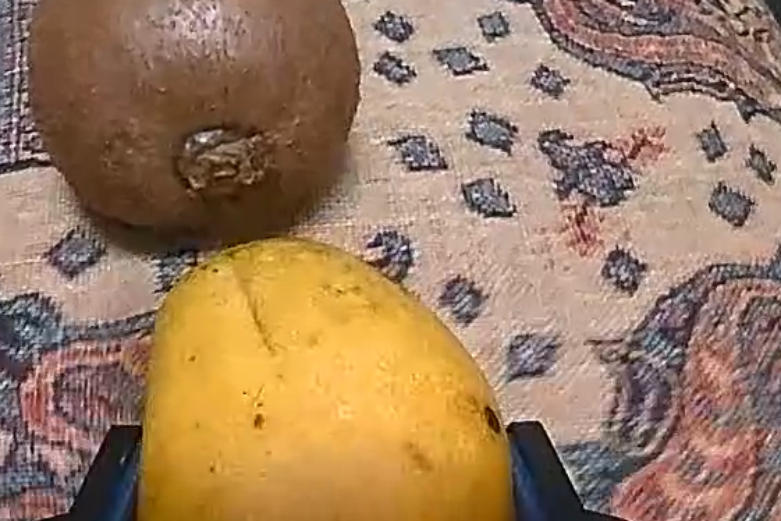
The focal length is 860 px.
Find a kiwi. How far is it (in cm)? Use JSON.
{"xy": [194, 64], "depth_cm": 12.4}
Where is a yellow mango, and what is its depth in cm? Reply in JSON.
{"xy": [326, 500], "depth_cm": 9.1}
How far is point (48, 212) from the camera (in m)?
0.16
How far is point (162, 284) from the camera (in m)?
0.15
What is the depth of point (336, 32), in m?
0.14
